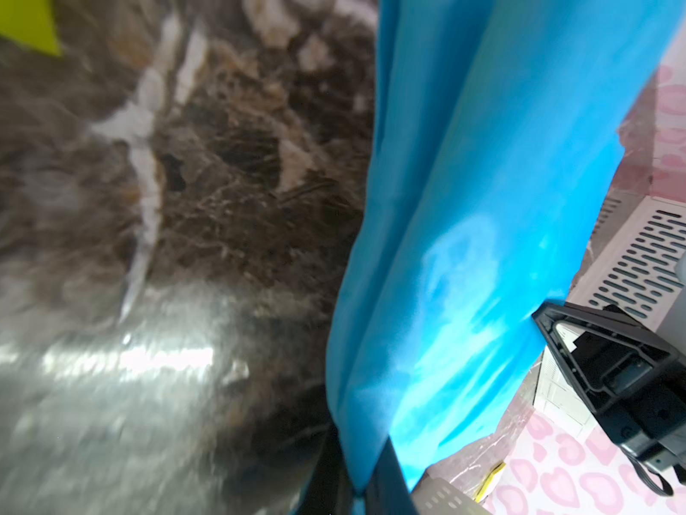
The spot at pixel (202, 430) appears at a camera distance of 11.1 centimeters.
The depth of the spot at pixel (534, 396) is 52.2 centimeters.
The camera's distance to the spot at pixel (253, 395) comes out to 11.8 centimeters.
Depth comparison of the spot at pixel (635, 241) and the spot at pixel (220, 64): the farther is the spot at pixel (635, 241).
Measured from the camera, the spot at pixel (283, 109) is 8.3 centimeters away.
